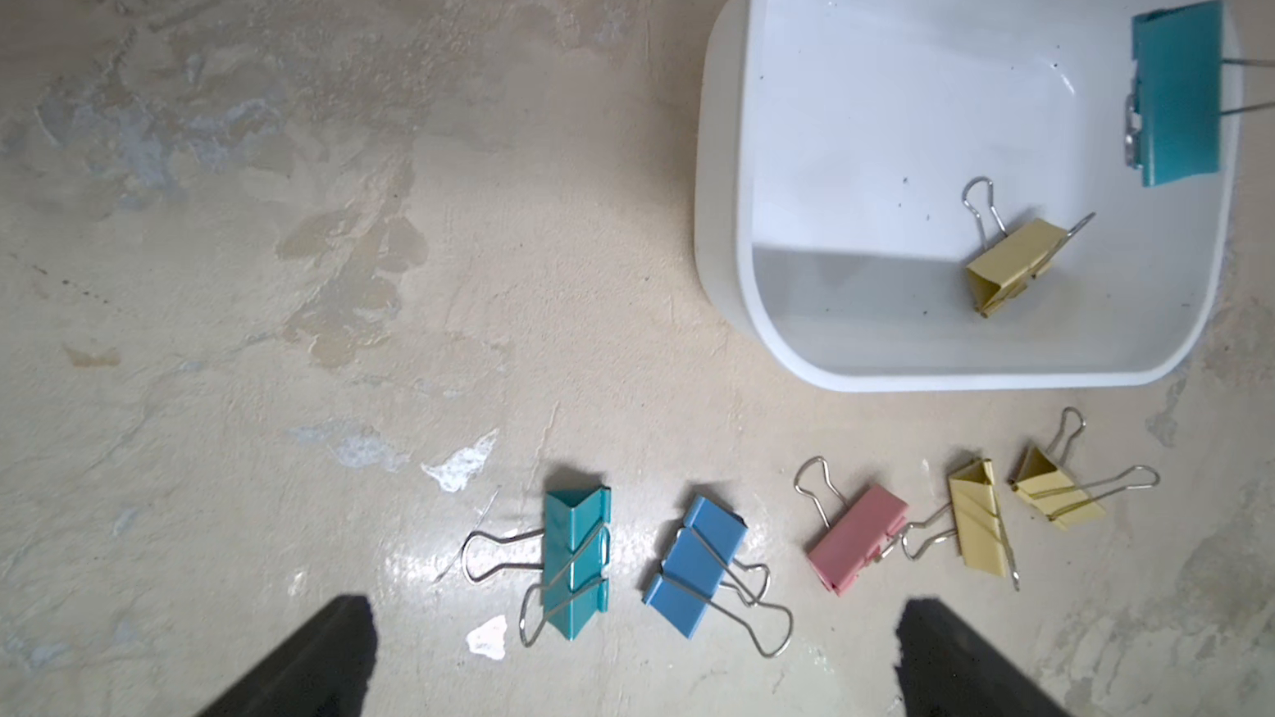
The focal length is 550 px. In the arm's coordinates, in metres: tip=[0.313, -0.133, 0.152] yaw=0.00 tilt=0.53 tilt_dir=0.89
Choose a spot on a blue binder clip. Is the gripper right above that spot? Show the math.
Blue binder clip: at (702, 557)
Where the gripper would land: (525, 427)
Error right in the image ~ 0.072 m
Error up in the image ~ -0.057 m
Image right, in the arm's axes = (cos(yaw), sin(yaw)) = (cos(0.00), sin(0.00)) = (1.000, 0.000)
Image up, in the arm's axes = (-sin(yaw), cos(yaw)) = (0.000, 1.000)
Move = error right * image right + error up * image up = 0.072 * (1.000, 0.000) + (-0.057) * (0.000, 1.000) = (0.072, -0.057) m
Goal = tip + move = (0.313, -0.133) + (0.072, -0.057) = (0.385, -0.190) m
Length of the move = sqrt(0.072**2 + (-0.057)**2) = 0.092 m
Lined up (within 0.02 m)? 0.092 >= 0.02, so no
